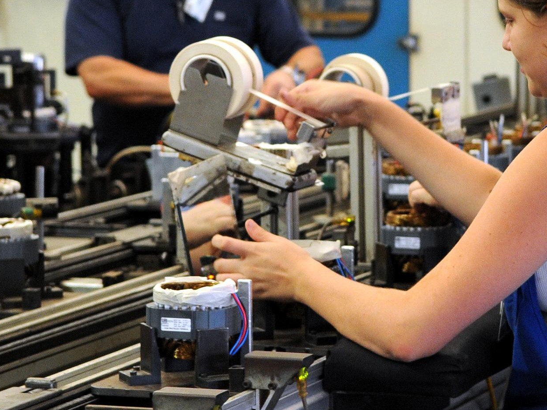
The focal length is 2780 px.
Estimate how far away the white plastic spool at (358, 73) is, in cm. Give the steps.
Edges: (324, 68), (389, 86)
Real span ≈ 10.1 cm
Span in the image = √((389 - 324)² + (86 - 68)²) = 67 px
Depth = focal length · real span / span in the image = 2780 · 10.1 / 67 = 419.1 cm
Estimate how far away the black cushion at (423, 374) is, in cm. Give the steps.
Edges: (323, 384), (513, 343)
Real span ≈ 24.6 cm
Span in the image = √((513 - 323)² + (384 - 343)²) = 194 px
Depth = focal length · real span / span in the image = 2780 · 24.6 / 194 = 352.5 cm
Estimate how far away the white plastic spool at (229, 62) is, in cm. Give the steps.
Edges: (169, 77), (263, 77)
Real span ≈ 12.7 cm
Span in the image = 263 - 169 = 94 px
Depth = focal length · real span / span in the image = 2780 · 12.7 / 94 = 375.6 cm
